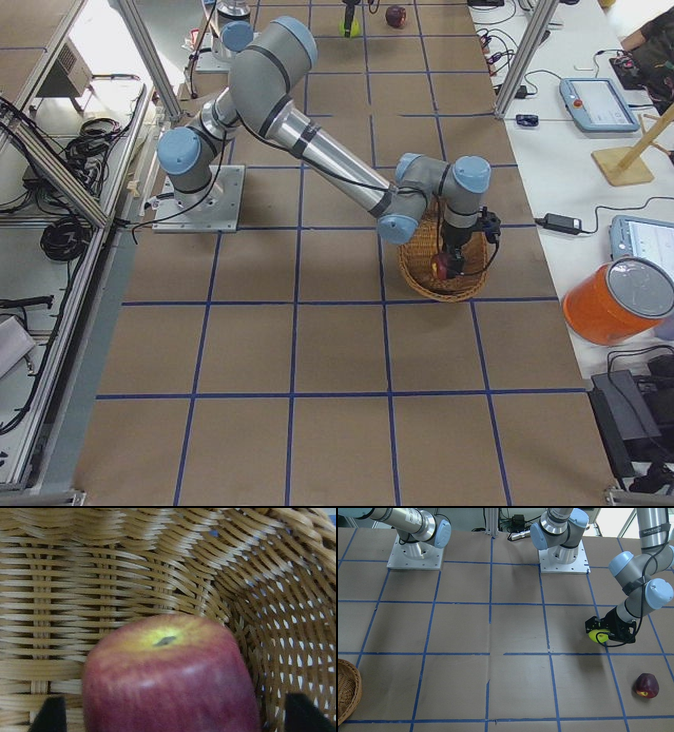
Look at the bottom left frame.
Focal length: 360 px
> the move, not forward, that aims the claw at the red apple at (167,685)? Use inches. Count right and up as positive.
-0.1, +0.6
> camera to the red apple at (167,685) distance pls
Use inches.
5.5
